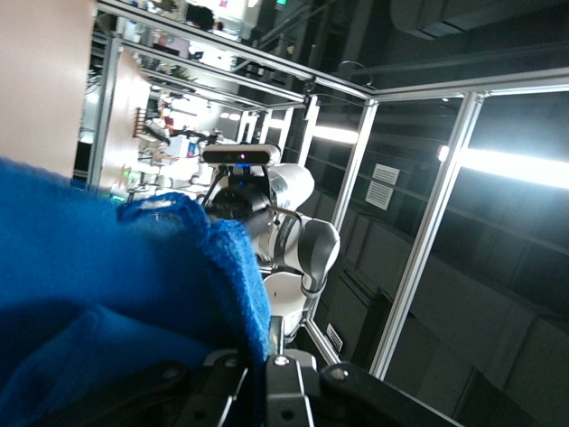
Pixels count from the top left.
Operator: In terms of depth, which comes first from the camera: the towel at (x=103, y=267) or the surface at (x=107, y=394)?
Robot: The surface at (x=107, y=394) is nearer.
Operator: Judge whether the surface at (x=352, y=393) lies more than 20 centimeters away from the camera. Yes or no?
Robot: no
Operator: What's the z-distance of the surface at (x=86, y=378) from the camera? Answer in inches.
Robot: Depth: 4.2 inches.
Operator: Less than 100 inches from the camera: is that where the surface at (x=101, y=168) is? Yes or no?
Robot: yes
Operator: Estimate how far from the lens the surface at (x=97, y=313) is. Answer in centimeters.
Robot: Somewhere near 11.8 centimeters.
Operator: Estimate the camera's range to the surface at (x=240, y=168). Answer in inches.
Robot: The depth is 18.9 inches.
